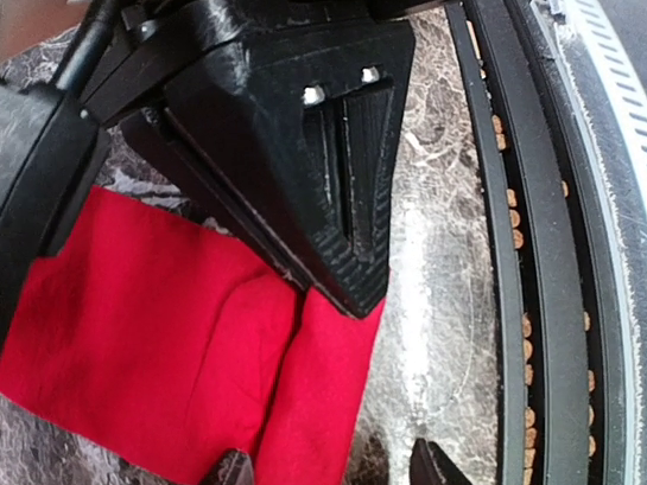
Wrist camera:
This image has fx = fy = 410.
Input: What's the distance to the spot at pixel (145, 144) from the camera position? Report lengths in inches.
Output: 3.3 in
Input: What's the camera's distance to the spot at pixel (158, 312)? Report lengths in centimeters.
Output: 11.3 cm
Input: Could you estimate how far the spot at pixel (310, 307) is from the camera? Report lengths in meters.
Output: 0.107 m
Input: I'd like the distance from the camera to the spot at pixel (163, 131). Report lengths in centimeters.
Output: 8.1 cm
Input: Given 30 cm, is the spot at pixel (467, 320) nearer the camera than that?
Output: yes
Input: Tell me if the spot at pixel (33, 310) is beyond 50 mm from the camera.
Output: yes
